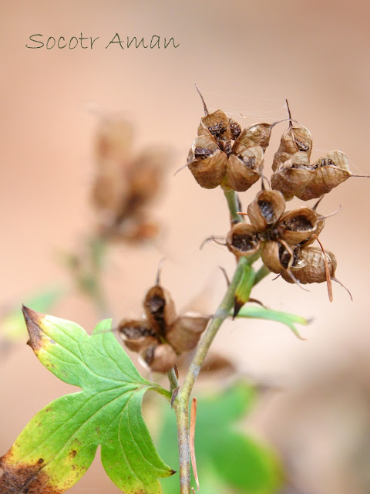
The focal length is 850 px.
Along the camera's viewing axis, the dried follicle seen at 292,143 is 19 centimeters out.
